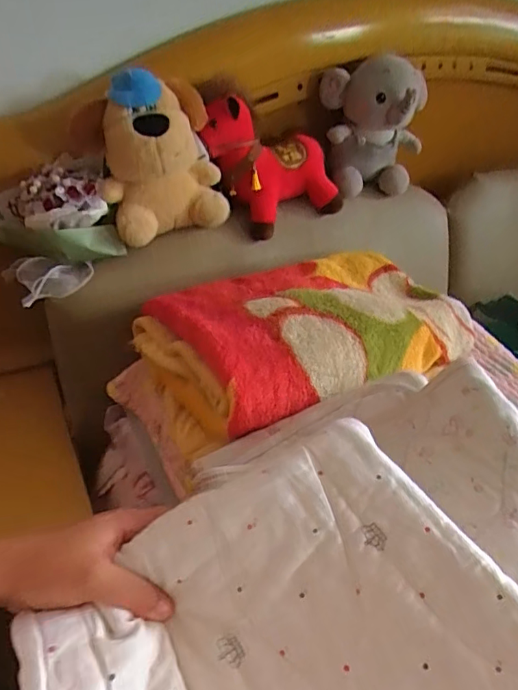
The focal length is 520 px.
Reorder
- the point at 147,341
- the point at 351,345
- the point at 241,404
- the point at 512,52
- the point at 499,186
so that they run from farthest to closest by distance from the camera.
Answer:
the point at 499,186, the point at 512,52, the point at 147,341, the point at 351,345, the point at 241,404

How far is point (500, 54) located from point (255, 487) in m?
1.05

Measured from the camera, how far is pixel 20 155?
0.70m

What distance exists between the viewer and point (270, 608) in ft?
1.09

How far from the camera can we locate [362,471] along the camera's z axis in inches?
14.48

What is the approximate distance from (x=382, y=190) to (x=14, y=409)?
2.505 ft

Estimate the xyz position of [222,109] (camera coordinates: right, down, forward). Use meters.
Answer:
(-0.051, -0.327, 0.721)

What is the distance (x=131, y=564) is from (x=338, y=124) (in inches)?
32.37

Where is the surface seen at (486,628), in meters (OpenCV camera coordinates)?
(0.133, 0.165, 0.304)

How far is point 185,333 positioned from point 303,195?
38.0 cm

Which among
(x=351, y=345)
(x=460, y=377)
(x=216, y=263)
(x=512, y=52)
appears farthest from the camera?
(x=512, y=52)

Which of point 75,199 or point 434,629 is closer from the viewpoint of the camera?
point 434,629

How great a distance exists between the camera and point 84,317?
754 mm

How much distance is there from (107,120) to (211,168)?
0.17 meters

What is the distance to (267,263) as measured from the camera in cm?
85.9

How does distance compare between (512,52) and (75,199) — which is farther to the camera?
(512,52)

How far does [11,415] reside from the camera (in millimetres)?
873

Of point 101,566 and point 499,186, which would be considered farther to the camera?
point 499,186

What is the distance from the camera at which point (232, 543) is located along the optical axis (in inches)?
13.69

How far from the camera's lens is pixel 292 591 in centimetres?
33.4

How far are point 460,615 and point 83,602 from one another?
9.15 inches

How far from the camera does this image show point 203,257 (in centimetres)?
81.2

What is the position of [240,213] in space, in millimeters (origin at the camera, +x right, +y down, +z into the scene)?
(-30, -207, 820)
